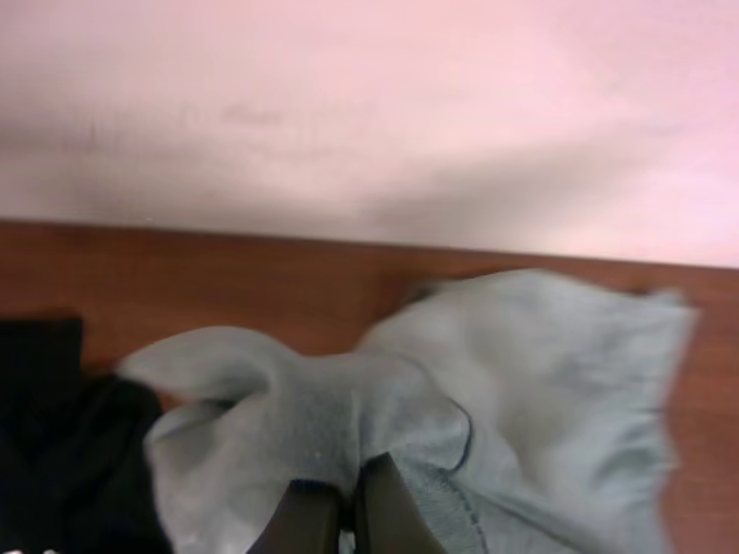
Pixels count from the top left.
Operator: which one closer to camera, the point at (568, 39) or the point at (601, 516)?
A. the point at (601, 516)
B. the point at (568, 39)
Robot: B.
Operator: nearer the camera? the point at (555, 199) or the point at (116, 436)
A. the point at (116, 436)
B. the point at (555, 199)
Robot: A.
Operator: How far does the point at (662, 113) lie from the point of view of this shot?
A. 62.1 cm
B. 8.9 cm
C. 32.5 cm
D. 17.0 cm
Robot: C.
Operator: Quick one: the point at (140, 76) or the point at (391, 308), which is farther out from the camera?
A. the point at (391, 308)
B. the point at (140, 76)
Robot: A.
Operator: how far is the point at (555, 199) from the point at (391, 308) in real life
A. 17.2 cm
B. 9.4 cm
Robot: A.
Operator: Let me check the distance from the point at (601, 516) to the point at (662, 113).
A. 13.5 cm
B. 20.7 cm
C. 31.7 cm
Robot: C.
